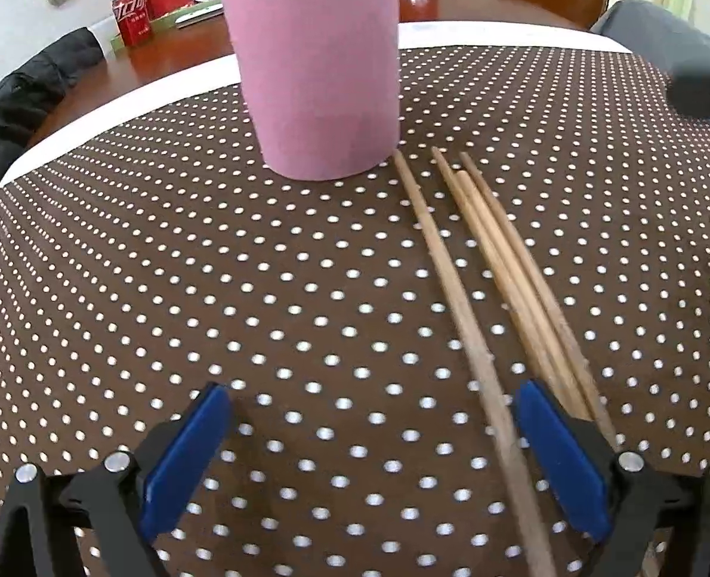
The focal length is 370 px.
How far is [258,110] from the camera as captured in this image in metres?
0.155

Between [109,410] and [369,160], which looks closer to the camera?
[109,410]

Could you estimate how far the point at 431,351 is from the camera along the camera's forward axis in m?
0.123

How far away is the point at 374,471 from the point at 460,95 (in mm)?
229

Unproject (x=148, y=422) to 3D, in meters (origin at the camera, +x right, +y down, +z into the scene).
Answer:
(-0.077, 0.050, 0.114)

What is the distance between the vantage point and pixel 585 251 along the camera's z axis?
13.9cm

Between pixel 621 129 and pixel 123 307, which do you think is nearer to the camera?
pixel 123 307

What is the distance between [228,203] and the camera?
17.5 cm

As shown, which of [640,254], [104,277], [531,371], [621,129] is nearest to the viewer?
[531,371]

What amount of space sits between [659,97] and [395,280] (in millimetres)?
357

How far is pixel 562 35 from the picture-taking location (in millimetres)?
310

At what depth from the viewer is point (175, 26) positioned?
1.685 ft

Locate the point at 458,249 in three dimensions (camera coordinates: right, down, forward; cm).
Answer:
(4.2, -1.6, 14.6)

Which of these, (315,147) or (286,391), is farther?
(315,147)

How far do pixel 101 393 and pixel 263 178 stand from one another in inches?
5.17

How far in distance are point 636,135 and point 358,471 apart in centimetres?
27.5

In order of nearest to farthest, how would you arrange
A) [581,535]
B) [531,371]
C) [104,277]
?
[581,535]
[531,371]
[104,277]

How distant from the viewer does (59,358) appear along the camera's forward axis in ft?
0.431

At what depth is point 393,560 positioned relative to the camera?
0.282 feet

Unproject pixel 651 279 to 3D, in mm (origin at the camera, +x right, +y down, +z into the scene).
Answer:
(134, -4, 127)

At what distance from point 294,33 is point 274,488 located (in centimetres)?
16.0

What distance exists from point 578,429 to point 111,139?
0.351 metres

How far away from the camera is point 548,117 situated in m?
0.200
